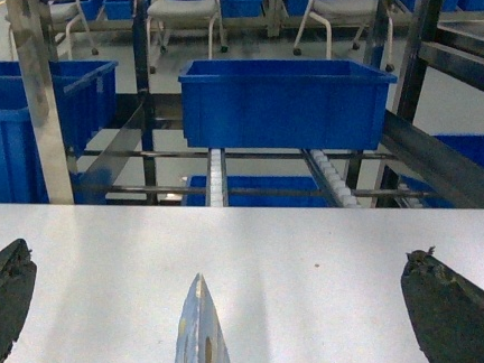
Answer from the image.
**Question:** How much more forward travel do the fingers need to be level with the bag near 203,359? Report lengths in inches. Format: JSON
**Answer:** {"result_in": 3.9}

